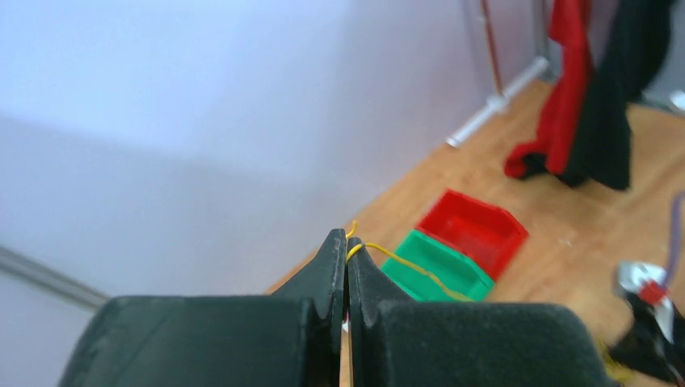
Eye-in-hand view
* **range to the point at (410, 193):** 89.3cm
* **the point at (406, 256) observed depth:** 73.8cm
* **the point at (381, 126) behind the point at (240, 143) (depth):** 15.3cm
